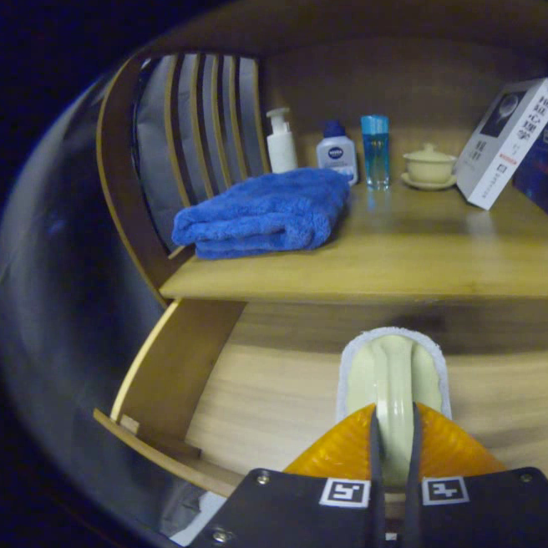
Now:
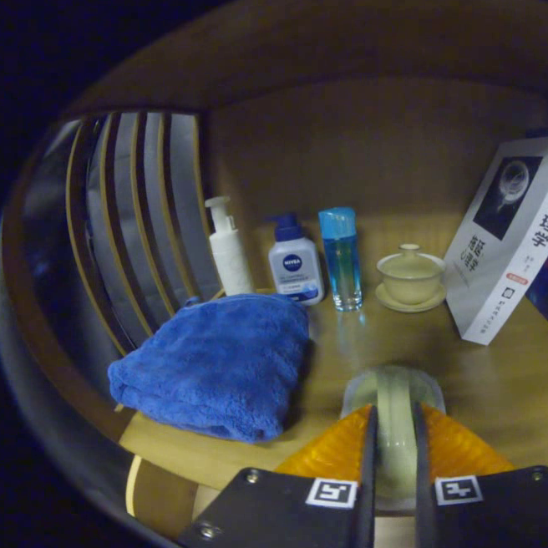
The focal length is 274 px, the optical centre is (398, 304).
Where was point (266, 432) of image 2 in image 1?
[317, 232]
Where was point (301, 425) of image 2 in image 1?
[342, 241]
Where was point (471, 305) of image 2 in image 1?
[474, 179]
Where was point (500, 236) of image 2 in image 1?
[496, 136]
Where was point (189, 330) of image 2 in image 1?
[253, 186]
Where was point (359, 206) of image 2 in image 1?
[391, 118]
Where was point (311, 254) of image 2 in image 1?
[351, 147]
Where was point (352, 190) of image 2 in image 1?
[385, 108]
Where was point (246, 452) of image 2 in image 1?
[292, 259]
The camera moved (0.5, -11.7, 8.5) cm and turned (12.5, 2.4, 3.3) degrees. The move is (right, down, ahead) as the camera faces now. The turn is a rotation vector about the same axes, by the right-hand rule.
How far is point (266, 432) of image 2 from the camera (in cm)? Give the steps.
Same point in image 1: (317, 232)
Lens distortion: too large to triangulate
Depth by eye: about 15.1 cm
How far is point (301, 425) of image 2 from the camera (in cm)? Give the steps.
Same point in image 1: (342, 241)
Lens distortion: too large to triangulate
Depth by eye: about 18.3 cm
